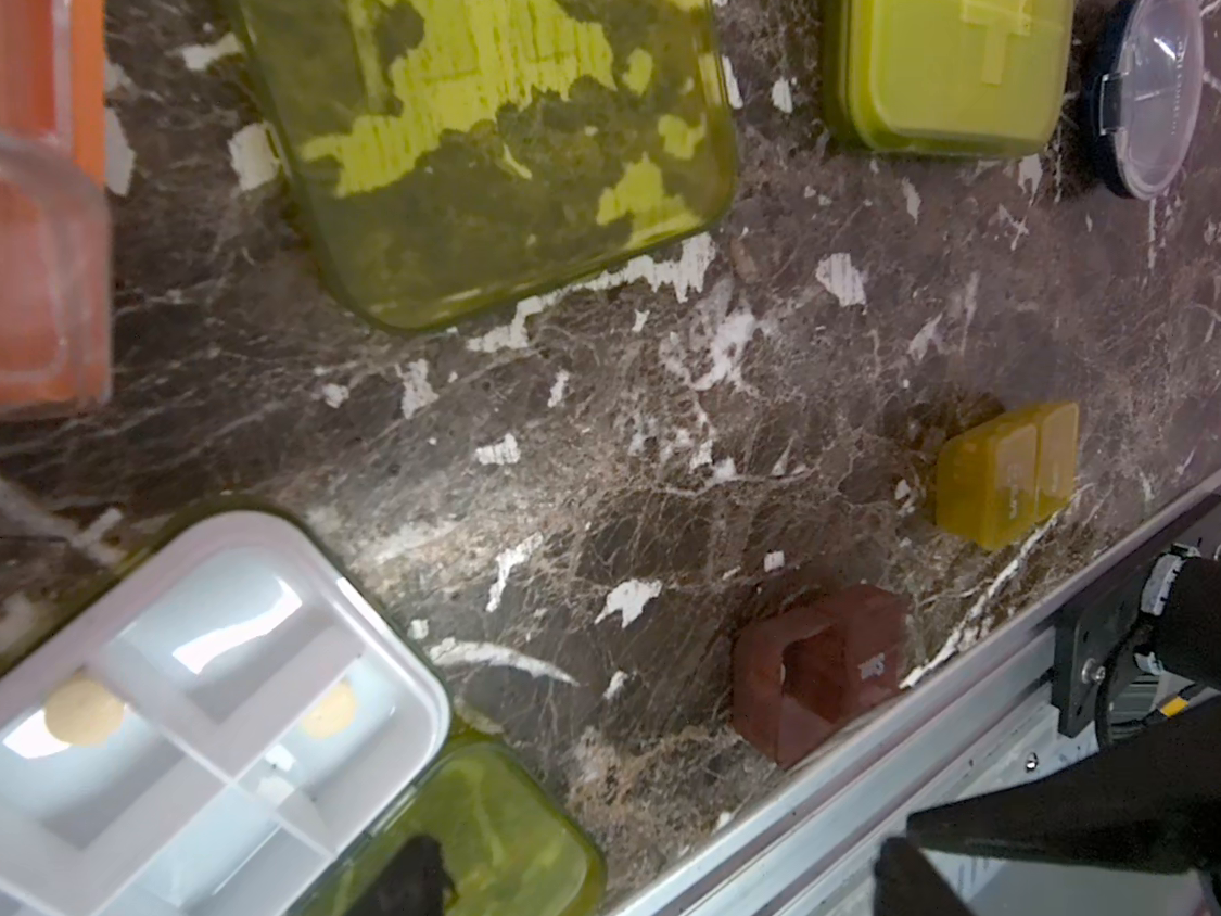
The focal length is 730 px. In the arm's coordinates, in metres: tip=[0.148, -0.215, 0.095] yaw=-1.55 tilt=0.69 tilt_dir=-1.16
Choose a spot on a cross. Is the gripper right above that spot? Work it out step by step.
Cross: pixel (995, 4)
Where the gripper would land: (421, 630)
Error right in the picture ≈ 0.167 m
Error up in the picture ≈ 0.142 m
Picture right, in the arm's axes = (cos(yaw), sin(yaw)) = (cos(-1.55), sin(-1.55)) = (0.021, -1.000)
Picture up, in the arm's axes = (-sin(yaw), cos(yaw)) = (1.000, 0.021)
Move = error right · picture right + error up · picture up = 0.167 · (0.021, -1.000) + 0.142 · (1.000, 0.021) = (0.146, -0.164) m
New position = tip + move = (0.148, -0.215) + (0.146, -0.164) = (0.294, -0.379) m
Distance to move = √(0.146² + (-0.164)²) = 0.220 m
Lined up (within 0.02 m)? 0.220 ≥ 0.02, so no
